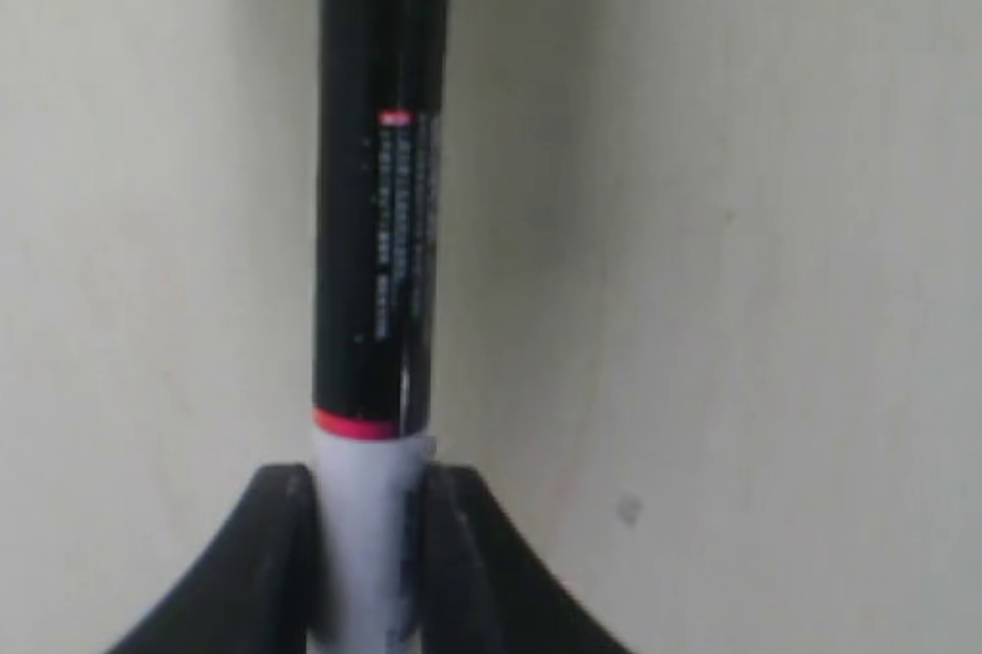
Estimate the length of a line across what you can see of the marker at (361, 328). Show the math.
Real size ≈ 1.3 cm
Edge pixels: (316, 328), (431, 329)
Size in the image = √((431 - 316)² + (329 - 328)²) = 115 px
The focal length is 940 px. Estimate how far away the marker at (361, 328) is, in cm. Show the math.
Distance from the camera = focal length × real size / size in the image = 940 × 1.3 / 115 = 10.6 cm
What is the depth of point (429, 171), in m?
0.098
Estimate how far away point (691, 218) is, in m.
0.132
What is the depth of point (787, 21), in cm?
12.4
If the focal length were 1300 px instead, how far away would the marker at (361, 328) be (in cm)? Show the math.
Distance from the camera = focal length × real size / size in the image = 1300 × 1.3 / 115 = 14.7 cm
